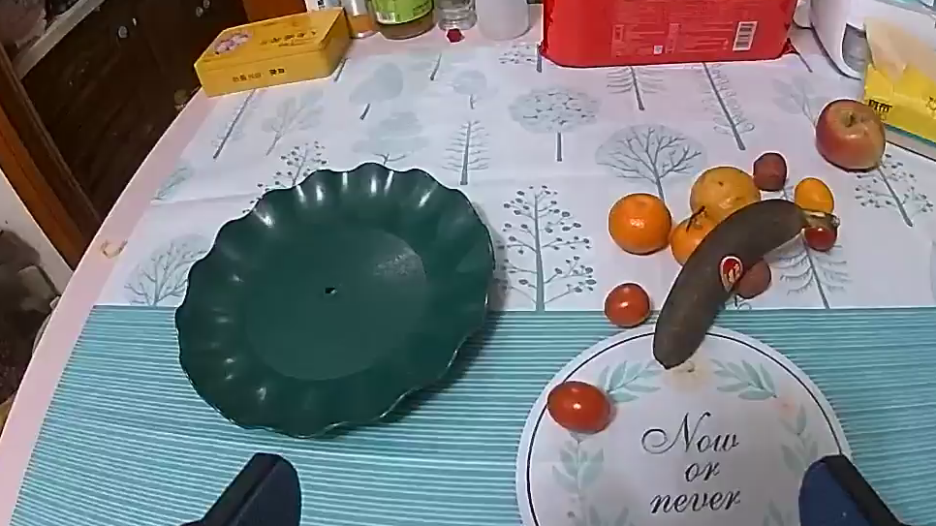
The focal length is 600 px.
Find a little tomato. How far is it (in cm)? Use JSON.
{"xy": [579, 407], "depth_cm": 33.4}
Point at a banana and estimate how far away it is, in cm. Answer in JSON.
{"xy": [716, 279], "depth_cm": 36.9}
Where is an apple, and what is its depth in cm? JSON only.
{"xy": [851, 134], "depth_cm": 45.9}
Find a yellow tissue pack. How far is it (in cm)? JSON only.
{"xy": [924, 100], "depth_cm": 47.7}
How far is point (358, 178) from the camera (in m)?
0.47
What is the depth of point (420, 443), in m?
0.35
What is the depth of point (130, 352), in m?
0.40
